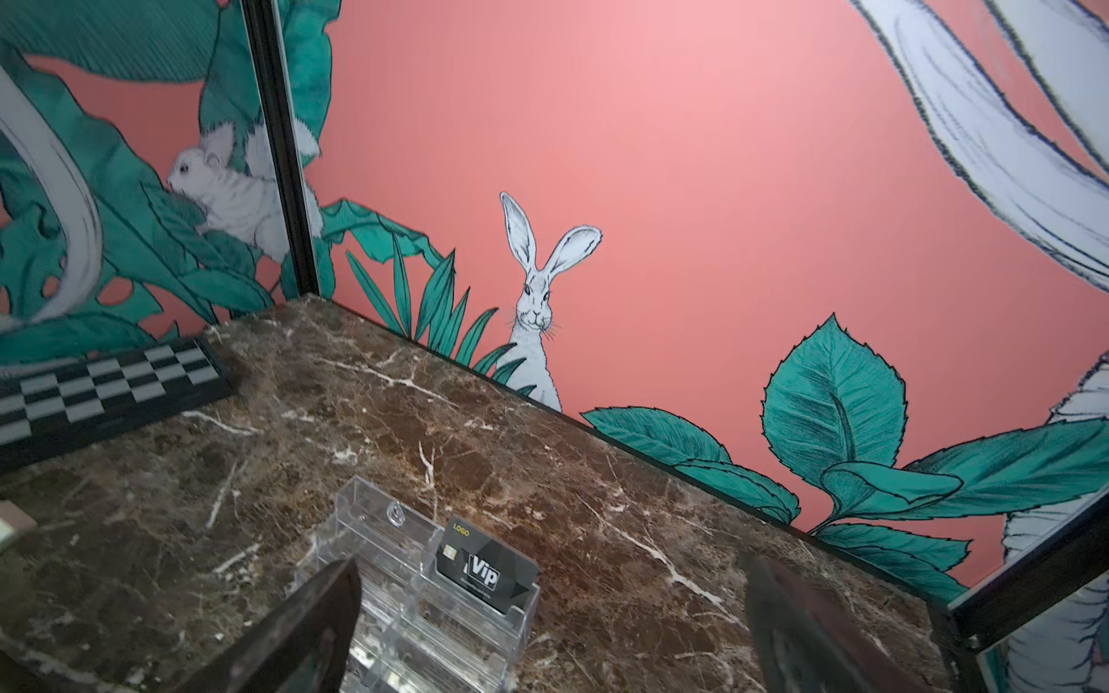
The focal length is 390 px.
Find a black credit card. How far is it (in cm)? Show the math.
Location: (494, 571)
Edges: (440, 541), (529, 594)
Size in the image = √((529 − 440)² + (594 − 541)²) = 104 px
True size ≈ 8.6 cm
Depth = focal length × true size / size in the image = 390 × 8.6 / 104 = 32.2 cm
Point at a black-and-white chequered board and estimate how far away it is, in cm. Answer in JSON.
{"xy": [94, 398], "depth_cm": 46.7}
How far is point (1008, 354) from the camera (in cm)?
39.2
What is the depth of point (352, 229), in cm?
74.1
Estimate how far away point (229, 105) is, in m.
0.63
